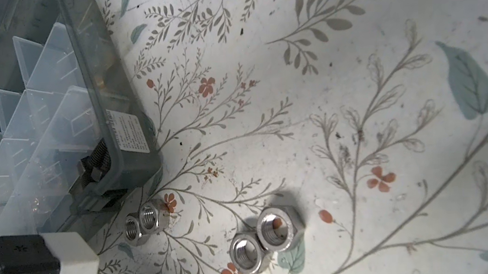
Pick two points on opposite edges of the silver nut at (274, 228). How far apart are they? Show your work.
Real span ≈ 2.7 cm
Endpoints: (256, 228), (304, 228)
Span in the image = 304 - 256 = 48 px
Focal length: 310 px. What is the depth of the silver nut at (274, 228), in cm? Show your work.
Depth = focal length × real span / span in the image = 310 × 2.7 / 48 = 17.4 cm
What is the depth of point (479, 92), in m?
0.129
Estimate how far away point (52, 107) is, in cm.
29.5
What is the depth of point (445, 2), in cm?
13.6
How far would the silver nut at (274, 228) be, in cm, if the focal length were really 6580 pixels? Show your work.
Depth = focal length × real span / span in the image = 6580 × 2.7 / 48 = 370.1 cm
